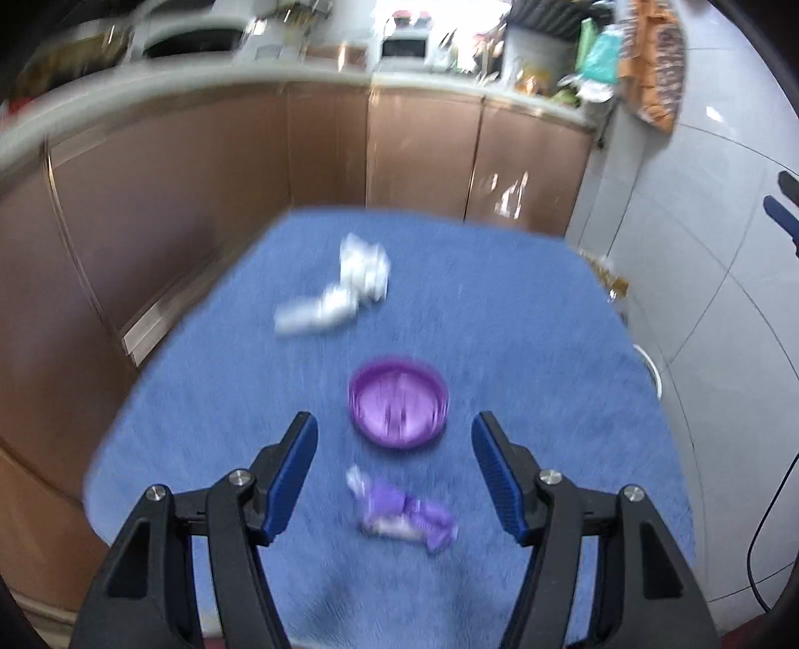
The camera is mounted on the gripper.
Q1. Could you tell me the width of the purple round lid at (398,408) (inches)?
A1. 3.3 in

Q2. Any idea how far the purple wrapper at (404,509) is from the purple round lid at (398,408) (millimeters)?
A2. 98 mm

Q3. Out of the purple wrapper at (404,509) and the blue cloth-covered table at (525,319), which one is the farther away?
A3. the blue cloth-covered table

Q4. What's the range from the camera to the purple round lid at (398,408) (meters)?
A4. 0.263 m

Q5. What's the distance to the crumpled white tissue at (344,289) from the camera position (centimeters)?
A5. 34.8 cm

